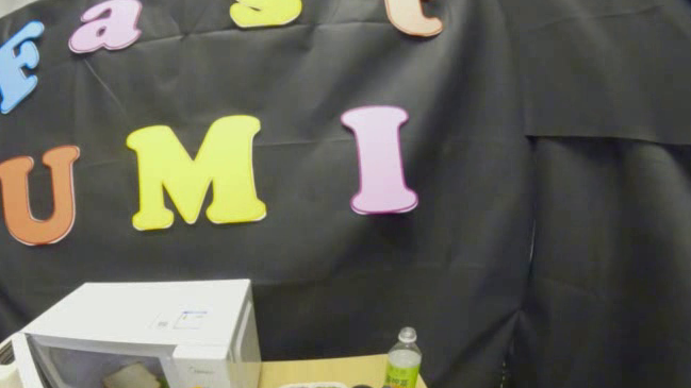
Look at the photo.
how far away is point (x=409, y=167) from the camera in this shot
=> about 853 millimetres
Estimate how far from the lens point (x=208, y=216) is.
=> about 801 millimetres
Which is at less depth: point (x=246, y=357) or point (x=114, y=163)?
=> point (x=246, y=357)
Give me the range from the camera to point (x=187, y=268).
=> about 788 millimetres
